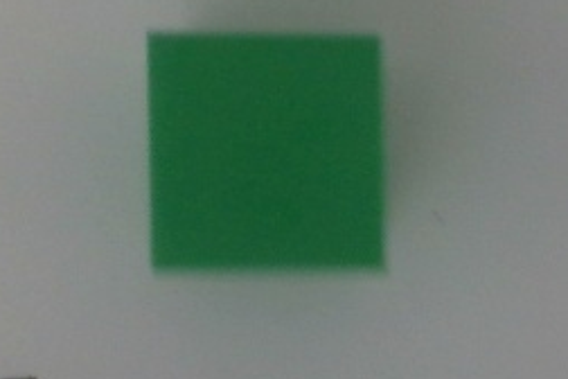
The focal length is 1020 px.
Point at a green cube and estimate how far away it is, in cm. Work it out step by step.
Position in the image: (267, 159)
Endpoints: (265, 34), (265, 267)
Apparent size = 267 − 34 = 233 px
True size ≈ 4.9 cm
Depth = focal length × true size / apparent size = 1020 × 4.9 / 233 = 21.5 cm
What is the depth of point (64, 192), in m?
0.26
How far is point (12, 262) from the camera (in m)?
0.26
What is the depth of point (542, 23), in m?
0.27
